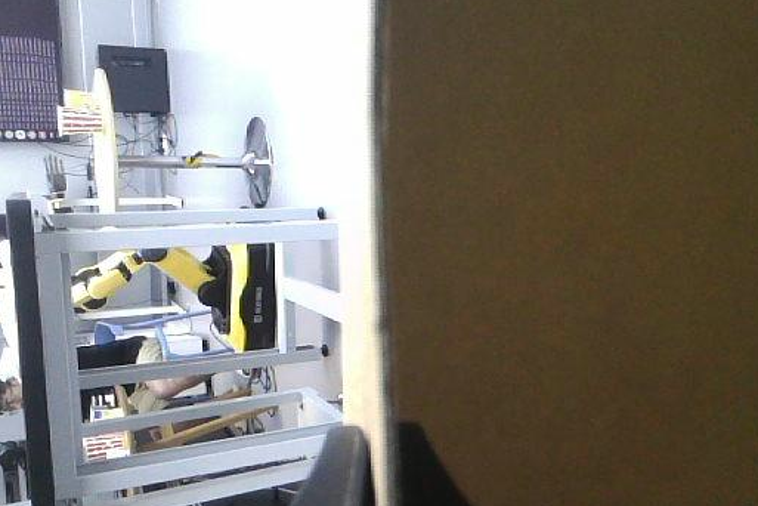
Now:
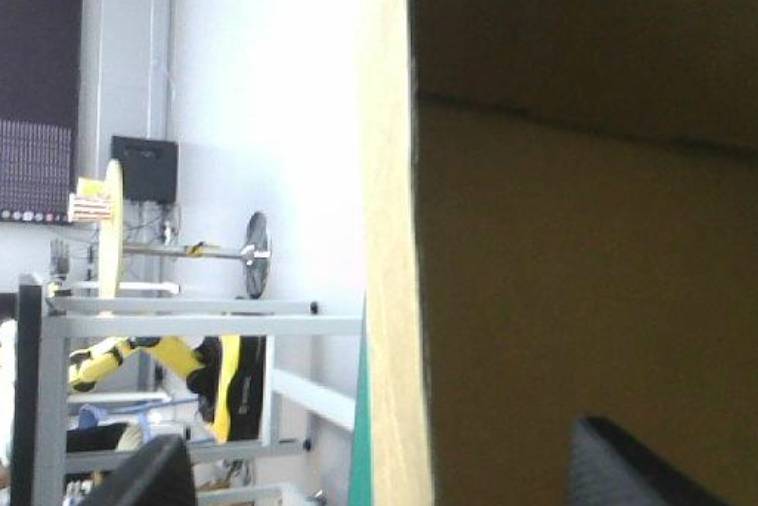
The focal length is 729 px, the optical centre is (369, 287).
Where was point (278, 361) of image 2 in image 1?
[288, 269]
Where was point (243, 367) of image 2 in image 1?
[253, 277]
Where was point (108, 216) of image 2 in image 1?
[99, 128]
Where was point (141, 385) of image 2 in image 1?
[154, 300]
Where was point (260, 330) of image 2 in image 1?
[267, 238]
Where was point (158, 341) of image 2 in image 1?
[165, 254]
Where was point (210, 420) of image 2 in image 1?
[226, 331]
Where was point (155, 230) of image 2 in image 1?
[152, 142]
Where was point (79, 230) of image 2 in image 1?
[73, 146]
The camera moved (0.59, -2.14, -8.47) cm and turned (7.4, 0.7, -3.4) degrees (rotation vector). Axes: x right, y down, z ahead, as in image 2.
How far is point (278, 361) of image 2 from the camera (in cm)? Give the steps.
Same point in image 1: (288, 269)
Lens distortion: small
Without the rotation = (288, 269) rotated by (-7.4, -0.7, 3.4) degrees = (277, 358)
Disparity in y = 358 - 361 = -3 px, too small to triangulate
Depth by eye ≈ 322.4 cm
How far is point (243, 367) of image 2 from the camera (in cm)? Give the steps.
Same point in image 1: (253, 277)
Lens distortion: small
Without the rotation = (253, 277) rotated by (-7.4, -0.7, 3.4) degrees = (241, 364)
Disparity in y = 364 - 367 = -3 px, too small to triangulate
Depth by eye ≈ 353.7 cm
